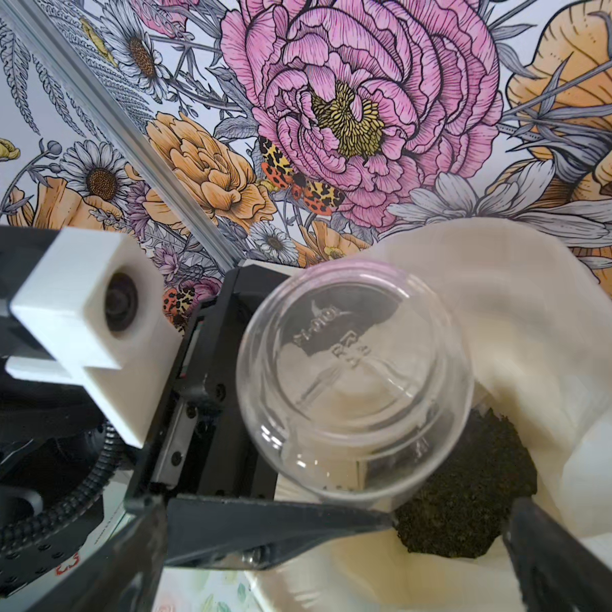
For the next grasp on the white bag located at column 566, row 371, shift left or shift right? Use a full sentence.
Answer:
To reach the white bag, the hand has to go right.
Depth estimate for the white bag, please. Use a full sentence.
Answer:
Relative to the camera, the white bag sits at a depth of 0.257 m.
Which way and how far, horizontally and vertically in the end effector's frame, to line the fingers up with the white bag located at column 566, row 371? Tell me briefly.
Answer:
Shift 0.170 m right and 0.059 m down.
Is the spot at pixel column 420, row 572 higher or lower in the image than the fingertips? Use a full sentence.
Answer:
In the image, the spot at pixel column 420, row 572 appears lower than the fingertips.
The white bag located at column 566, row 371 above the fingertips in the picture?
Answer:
Yes.
